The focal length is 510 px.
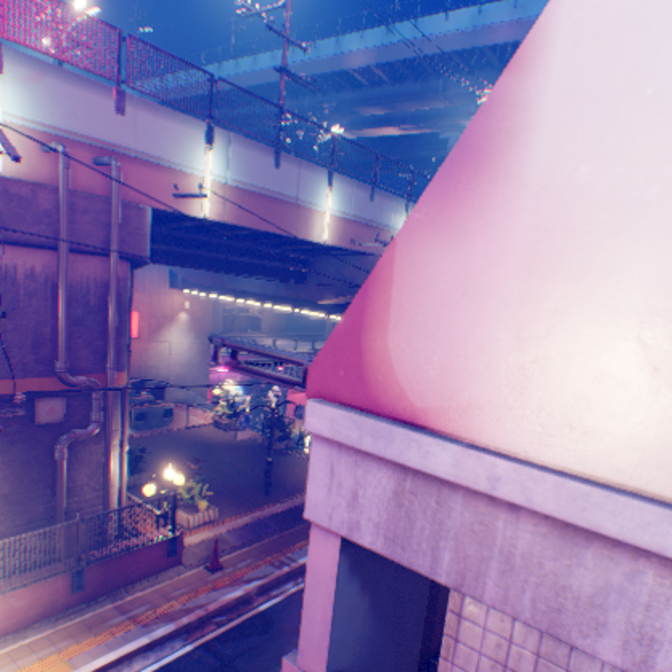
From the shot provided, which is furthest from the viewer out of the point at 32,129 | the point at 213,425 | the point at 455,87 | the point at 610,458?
the point at 455,87

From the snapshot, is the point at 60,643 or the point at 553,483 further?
the point at 60,643

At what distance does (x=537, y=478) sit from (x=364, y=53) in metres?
45.4

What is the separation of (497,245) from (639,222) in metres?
0.61

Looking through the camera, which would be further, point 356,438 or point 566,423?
point 356,438

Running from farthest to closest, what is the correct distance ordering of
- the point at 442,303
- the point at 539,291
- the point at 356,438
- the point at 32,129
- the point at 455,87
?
the point at 455,87 → the point at 32,129 → the point at 356,438 → the point at 442,303 → the point at 539,291

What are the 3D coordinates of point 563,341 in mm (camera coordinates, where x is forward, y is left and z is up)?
(2165, -1005, -26)

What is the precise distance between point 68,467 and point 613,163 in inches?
547

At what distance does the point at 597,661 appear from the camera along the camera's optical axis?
6.69ft

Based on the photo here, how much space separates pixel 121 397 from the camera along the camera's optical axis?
1390cm

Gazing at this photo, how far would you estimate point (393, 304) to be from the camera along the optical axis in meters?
2.77

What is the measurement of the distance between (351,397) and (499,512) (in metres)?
1.05

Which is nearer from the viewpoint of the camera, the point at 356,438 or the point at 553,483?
the point at 553,483

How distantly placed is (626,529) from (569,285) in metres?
1.04

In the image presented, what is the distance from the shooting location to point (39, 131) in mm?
12471

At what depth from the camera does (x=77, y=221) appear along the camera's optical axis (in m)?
12.4

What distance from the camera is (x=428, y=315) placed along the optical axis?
2.63 meters

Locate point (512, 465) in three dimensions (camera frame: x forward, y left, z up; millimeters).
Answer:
(2220, -806, -590)

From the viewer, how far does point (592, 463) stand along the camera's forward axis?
6.80ft

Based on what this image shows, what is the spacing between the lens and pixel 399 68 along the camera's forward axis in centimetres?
4064

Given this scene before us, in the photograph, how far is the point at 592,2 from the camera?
2.12 meters

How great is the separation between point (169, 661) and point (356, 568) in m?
9.81

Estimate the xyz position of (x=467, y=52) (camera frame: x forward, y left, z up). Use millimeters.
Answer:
(36873, -9370, 19649)
